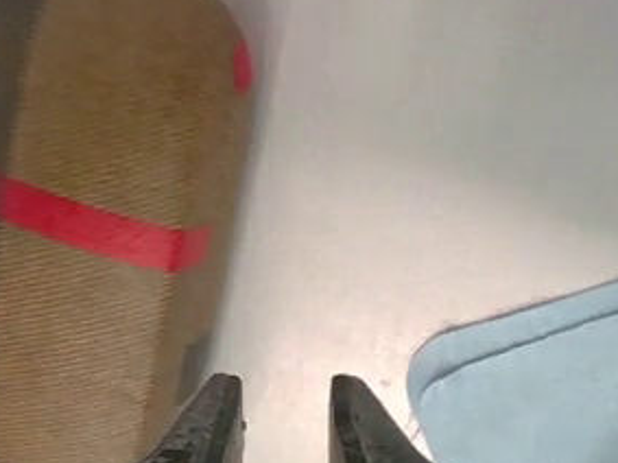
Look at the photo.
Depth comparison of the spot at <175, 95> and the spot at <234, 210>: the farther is the spot at <234, 210>.
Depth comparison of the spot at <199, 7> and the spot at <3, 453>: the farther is the spot at <3, 453>.
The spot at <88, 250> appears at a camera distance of 19 cm.
